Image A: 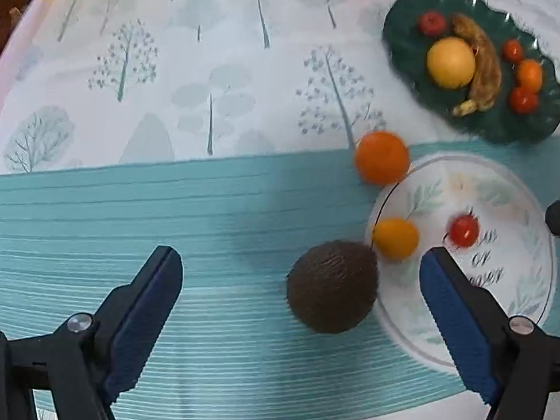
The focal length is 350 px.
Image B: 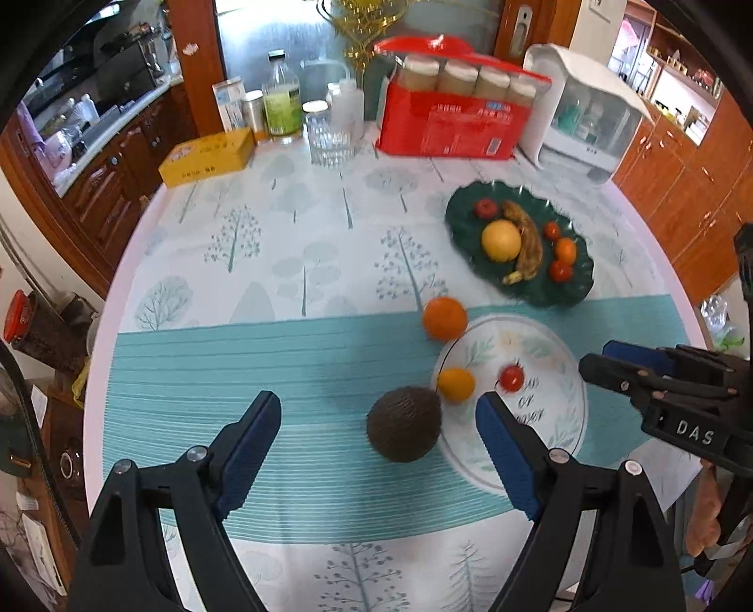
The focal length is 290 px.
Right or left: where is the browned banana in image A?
right

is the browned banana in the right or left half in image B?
right

